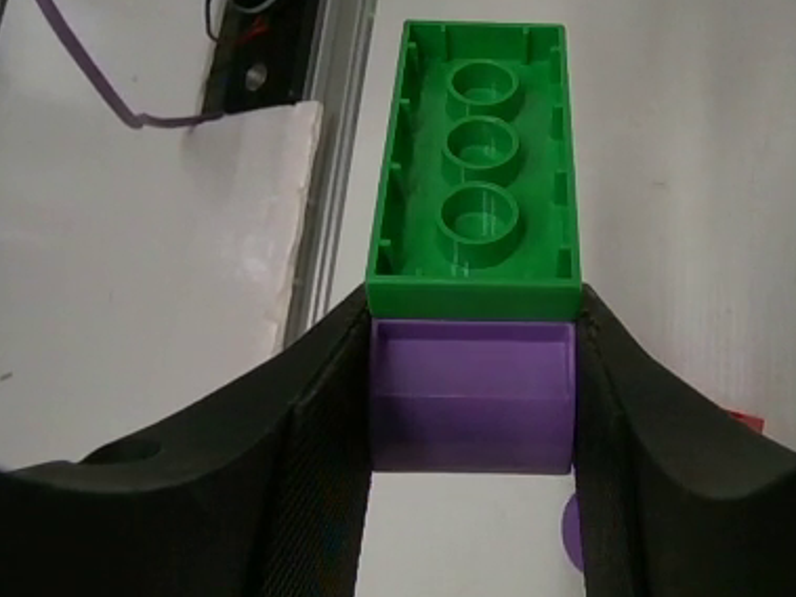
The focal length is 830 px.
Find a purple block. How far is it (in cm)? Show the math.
Pixel: (473, 398)
Edge pixels: (471, 472), (473, 323)
Apparent size = √((473 - 471)² + (472 - 323)²) = 149 px
Physical size ≈ 2.3 cm
Depth = focal length · physical size / apparent size = 830 · 2.3 / 149 = 12.8 cm
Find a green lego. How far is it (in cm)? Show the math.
Pixel: (477, 198)
Edge pixels: (384, 169), (572, 174)
Apparent size = √((572 - 384)² + (174 - 169)²) = 188 px
Physical size ≈ 3.2 cm
Depth = focal length · physical size / apparent size = 830 · 3.2 / 188 = 14.1 cm
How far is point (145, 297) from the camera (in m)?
0.57
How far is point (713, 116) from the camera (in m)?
0.39
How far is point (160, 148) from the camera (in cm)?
61.4
